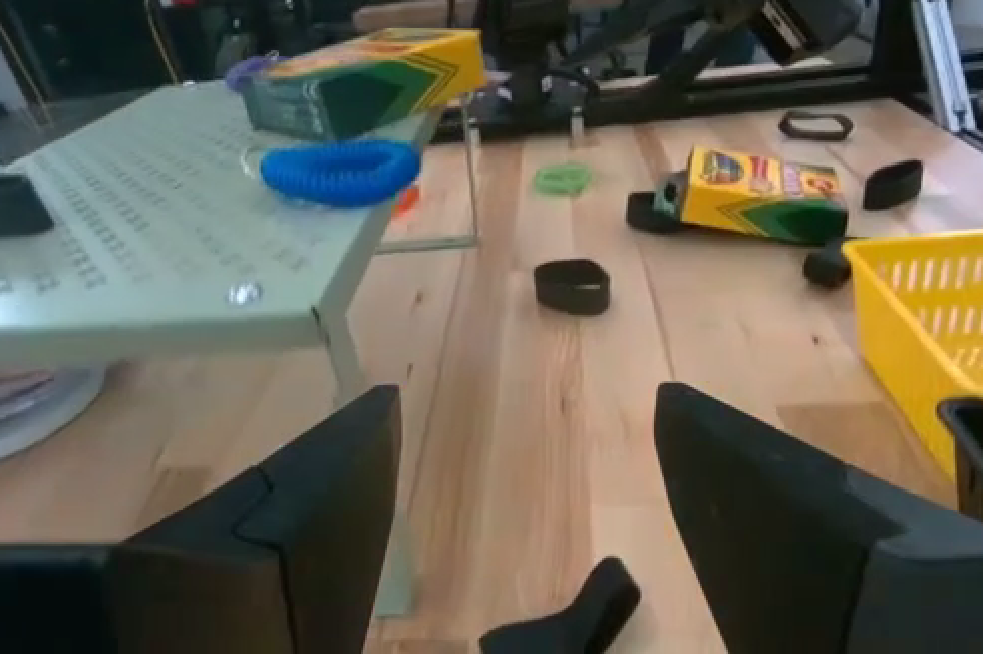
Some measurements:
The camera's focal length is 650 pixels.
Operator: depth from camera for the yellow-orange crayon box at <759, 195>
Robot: 41.4 centimeters
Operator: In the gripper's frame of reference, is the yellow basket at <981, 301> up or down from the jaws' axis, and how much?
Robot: 5.0 centimeters down
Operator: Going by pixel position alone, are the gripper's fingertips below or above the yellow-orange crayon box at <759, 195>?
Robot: below
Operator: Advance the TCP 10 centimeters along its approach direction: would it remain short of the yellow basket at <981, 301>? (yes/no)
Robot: yes
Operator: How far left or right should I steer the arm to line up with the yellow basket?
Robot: 22.9 centimeters right
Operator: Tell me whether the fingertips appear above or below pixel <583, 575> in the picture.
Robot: above
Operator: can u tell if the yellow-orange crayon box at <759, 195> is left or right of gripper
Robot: right
